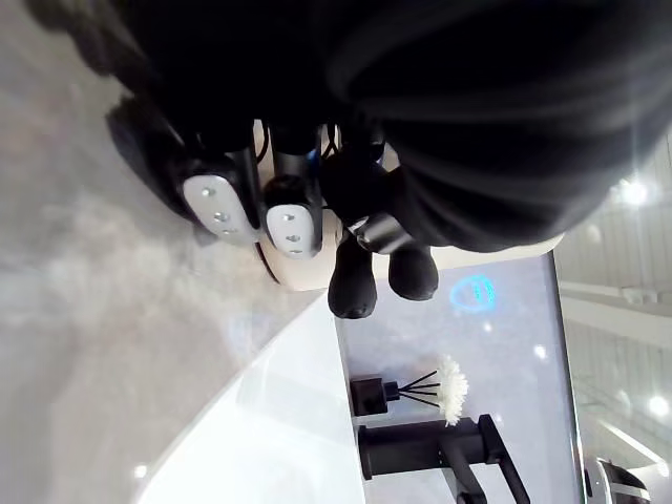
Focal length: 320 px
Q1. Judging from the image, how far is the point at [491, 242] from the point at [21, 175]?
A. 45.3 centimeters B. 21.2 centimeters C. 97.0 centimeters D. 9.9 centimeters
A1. D. 9.9 centimeters

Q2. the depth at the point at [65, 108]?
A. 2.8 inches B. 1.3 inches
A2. A. 2.8 inches

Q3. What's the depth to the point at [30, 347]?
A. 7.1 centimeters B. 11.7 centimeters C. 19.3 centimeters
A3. A. 7.1 centimeters

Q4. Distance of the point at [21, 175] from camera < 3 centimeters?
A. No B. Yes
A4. A. No

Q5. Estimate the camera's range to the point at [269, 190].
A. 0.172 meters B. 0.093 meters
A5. B. 0.093 meters

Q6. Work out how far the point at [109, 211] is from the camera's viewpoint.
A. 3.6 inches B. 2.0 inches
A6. A. 3.6 inches

